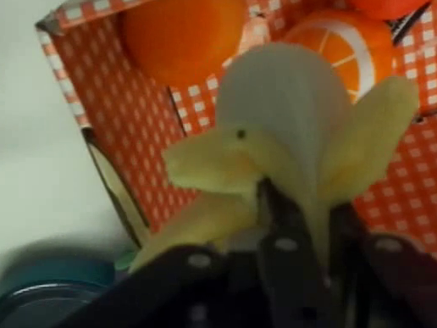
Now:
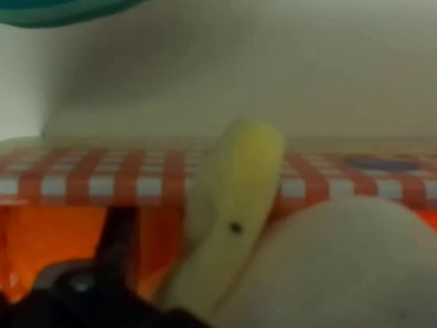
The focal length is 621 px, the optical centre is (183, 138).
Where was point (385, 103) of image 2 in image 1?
out of view
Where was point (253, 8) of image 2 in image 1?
out of view
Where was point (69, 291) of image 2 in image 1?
on the gripper
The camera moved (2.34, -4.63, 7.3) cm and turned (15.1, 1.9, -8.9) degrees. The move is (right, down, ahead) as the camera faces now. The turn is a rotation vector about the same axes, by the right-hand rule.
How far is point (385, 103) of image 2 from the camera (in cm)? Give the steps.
Match in image 1: out of view, so can't triangulate
Estimated depth ≈ 23.4 cm
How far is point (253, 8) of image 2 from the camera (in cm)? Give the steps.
Match in image 1: out of view, so can't triangulate
Estimated depth ≈ 22.4 cm
